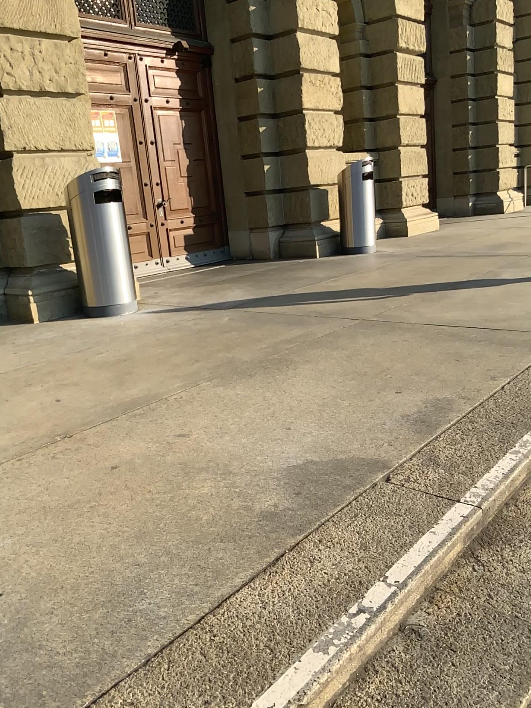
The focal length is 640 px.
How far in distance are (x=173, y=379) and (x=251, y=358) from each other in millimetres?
507

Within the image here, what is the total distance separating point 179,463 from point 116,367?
1481 millimetres

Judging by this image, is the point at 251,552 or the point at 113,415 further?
the point at 113,415

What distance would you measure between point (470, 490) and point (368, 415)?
30.0 inches

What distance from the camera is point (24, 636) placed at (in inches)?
60.2

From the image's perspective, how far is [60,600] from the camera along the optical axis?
1650 millimetres

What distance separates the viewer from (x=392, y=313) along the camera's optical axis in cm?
449

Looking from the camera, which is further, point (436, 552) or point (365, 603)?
point (436, 552)

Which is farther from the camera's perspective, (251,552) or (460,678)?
(251,552)

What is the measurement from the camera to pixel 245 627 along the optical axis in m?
1.49

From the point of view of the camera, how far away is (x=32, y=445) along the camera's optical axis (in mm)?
2706

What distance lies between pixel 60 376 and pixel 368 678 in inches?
105

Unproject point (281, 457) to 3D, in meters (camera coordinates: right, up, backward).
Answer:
(0.06, -0.39, -2.42)

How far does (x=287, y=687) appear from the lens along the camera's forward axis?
1316 millimetres

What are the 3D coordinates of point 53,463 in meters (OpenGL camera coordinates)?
(-0.83, -0.43, -2.51)

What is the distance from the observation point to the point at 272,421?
2774 millimetres

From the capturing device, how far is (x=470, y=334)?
3.82 m

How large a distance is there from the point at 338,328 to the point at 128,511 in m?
2.46

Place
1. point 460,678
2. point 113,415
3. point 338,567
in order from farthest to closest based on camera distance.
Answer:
point 113,415, point 338,567, point 460,678

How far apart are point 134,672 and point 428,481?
113 cm

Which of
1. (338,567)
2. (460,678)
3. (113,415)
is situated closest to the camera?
(460,678)

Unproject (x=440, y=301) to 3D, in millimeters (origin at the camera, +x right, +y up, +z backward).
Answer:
(1276, 384, -4652)

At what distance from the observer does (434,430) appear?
2.52 m
